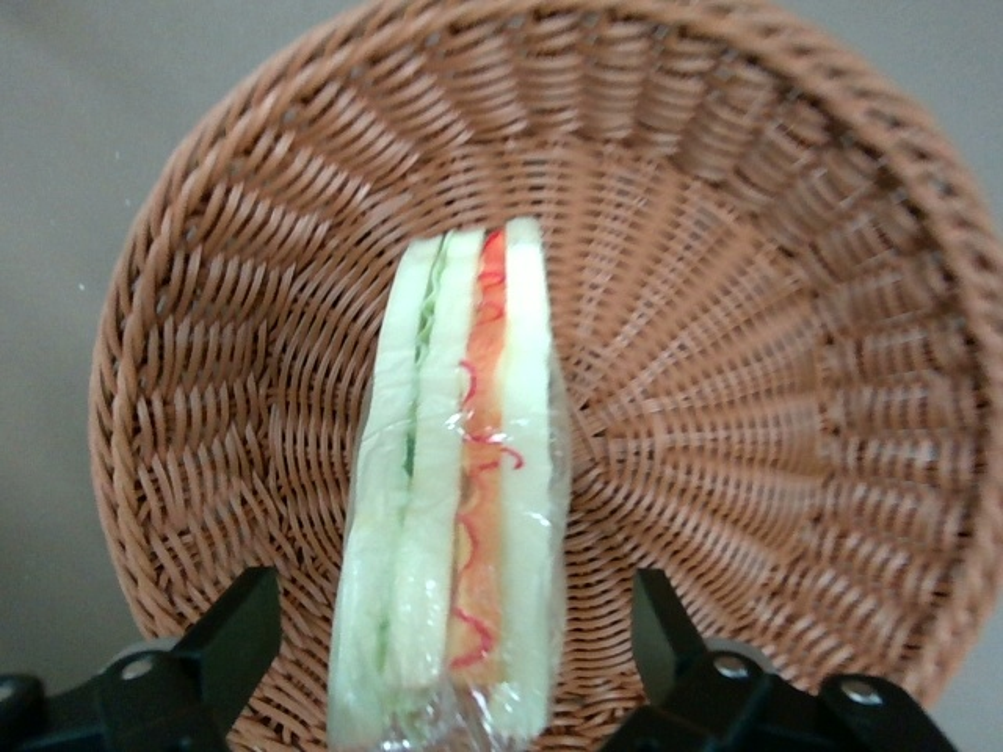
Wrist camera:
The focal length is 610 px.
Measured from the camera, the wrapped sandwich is 12.9 centimetres away.
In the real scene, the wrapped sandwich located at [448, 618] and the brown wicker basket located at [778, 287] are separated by 16.5 centimetres, point to point.
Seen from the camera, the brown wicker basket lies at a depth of 21.8 centimetres.
